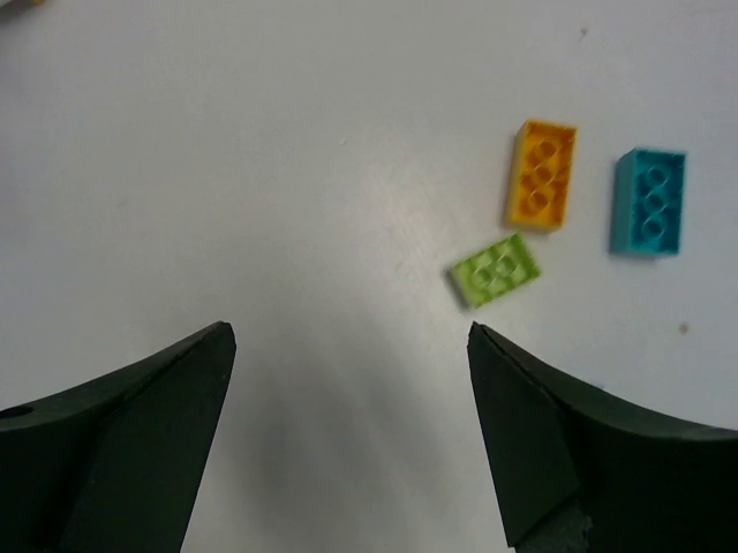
If the lime brick near x=495, y=270 were nudged slightly to the right in the image, would the gap between it and the cyan brick near x=649, y=201 in the photo shrink?
A. no
B. yes
B
After mirroring the image left-to-right, would the lime brick near x=495, y=270 sit to the left or right of the cyan brick near x=649, y=201?
A. left
B. right
B
If this photo were cropped to just its right half, would most of the orange brick near x=541, y=174 survive the crop?
A. yes
B. no
A
The orange brick near x=541, y=174 should sit in the middle of the final image. Adding canvas is not allowed, only trimming: which side, right or left?
A. right
B. left
B
